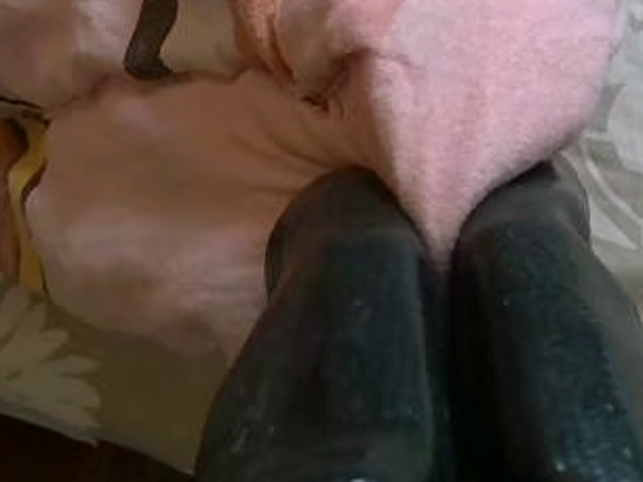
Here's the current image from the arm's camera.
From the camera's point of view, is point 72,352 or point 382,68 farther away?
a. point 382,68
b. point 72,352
b. point 72,352
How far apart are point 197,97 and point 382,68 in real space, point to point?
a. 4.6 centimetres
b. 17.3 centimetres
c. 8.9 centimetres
a. 4.6 centimetres
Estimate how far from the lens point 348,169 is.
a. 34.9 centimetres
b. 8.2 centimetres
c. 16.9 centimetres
b. 8.2 centimetres
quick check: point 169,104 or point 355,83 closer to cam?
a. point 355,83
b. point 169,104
a. point 355,83
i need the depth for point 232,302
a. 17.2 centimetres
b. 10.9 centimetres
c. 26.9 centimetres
b. 10.9 centimetres
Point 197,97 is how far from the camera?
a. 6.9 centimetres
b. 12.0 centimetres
b. 12.0 centimetres
